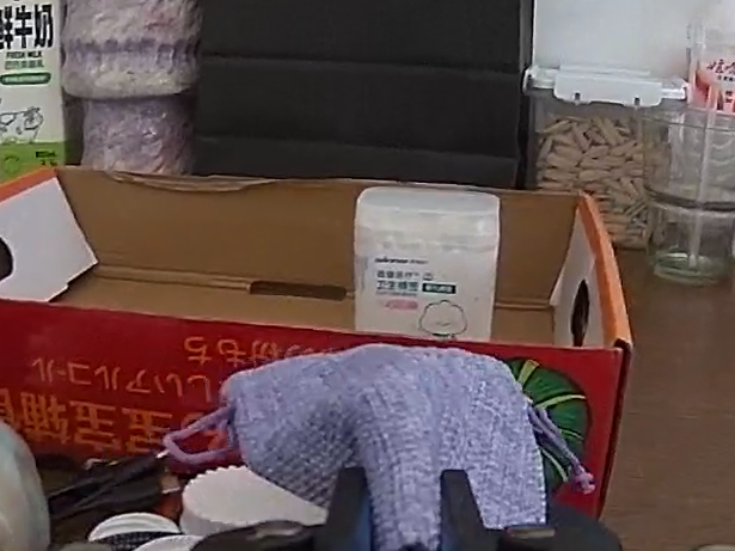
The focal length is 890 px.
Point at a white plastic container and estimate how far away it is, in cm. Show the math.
Pixel: (422, 243)
Endpoints: (355, 258), (496, 266)
Span in pixels = √((496 - 355)² + (266 - 258)²) = 141 px
Real span ≈ 6.3 cm
Distance from the camera = focal length · real span / span in pixels = 890 · 6.3 / 141 = 39.8 cm
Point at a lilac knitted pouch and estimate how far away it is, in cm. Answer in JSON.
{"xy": [396, 410], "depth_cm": 14.1}
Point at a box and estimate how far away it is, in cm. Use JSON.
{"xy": [136, 275], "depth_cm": 53.6}
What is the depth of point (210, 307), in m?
0.498
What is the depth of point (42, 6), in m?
0.710
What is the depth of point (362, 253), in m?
0.401
